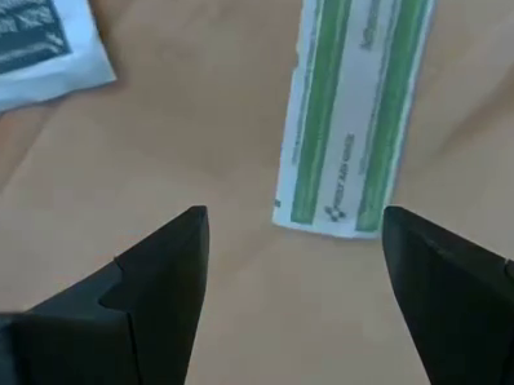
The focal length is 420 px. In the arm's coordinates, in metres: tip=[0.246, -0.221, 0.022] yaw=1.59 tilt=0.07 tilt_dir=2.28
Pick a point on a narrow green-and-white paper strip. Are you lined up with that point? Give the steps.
Narrow green-and-white paper strip: at (363, 80)
Going straight down, the gripper lands at: (292, 199)
Gap right in the image ≈ 0.019 m
Gap up in the image ≈ 0.036 m
Image right, in the arm's axes = (cos(yaw), sin(yaw)) = (cos(1.59), sin(1.59)) = (-0.019, 1.000)
Image up, in the arm's axes = (-sin(yaw), cos(yaw)) = (-1.000, -0.019)
Move = gap right × image right + gap up × image up = 0.019 × (-0.019, 1.000) + 0.036 × (-1.000, -0.019) = (-0.036, 0.018) m
Target = tip + move = (0.246, -0.221) + (-0.036, 0.018) = (0.210, -0.203) m
Length of the move = √((-0.036)² + 0.018²) = 0.040 m
Lined up (within 0.02 m)? 0.040 ≥ 0.02, so no
